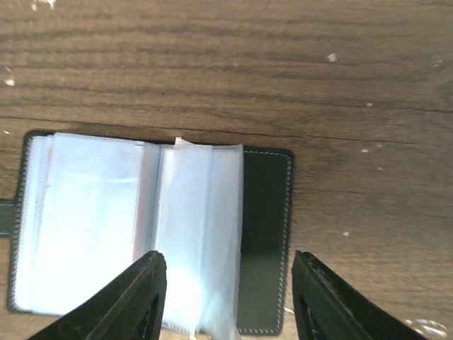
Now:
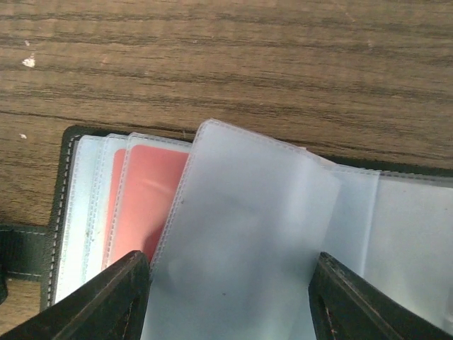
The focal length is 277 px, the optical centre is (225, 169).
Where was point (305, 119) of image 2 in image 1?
[195, 114]
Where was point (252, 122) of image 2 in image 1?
[161, 118]
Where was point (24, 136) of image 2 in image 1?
[7, 132]
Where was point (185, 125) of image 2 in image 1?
[117, 121]
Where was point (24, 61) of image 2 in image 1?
[7, 82]
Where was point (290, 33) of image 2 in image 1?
[184, 59]
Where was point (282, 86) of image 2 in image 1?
[180, 94]
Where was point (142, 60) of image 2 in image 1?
[88, 79]
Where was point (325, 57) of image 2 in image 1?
[207, 74]
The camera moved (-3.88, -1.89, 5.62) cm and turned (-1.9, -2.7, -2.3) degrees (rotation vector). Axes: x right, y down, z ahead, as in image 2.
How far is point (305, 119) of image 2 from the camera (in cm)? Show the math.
In image 1: (195, 114)
Lens distortion: small
Corrected for the turn = (195, 114) rotated by (1.9, 2.7, 2.3) degrees = (210, 104)
Parallax in x = 210 - 305 = -95 px
Pixels from centre = 210 - 225 = -15 px
Depth = (focal length * move right - pixels from centre * move ahead) / parallax = (277 * (-3.88) - (-15) * 5.62) / (-95) = (-1074.76 - (-84.3)) / (-95) = -990.46 / (-95) = 10.4 cm
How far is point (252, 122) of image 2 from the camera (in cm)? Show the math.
In image 1: (161, 118)
Lens distortion: small
Corrected for the turn = (161, 118) rotated by (1.9, 2.7, 2.3) degrees = (176, 107)
Parallax in x = 176 - 252 = -76 px
Pixels from centre = 176 - 225 = -49 px
Depth = (focal length * move right - pixels from centre * move ahead) / parallax = (277 * (-3.88) - (-49) * 5.62) / (-76) = (-1074.76 - (-275.38)) / (-76) = -799.38 / (-76) = 10.5 cm
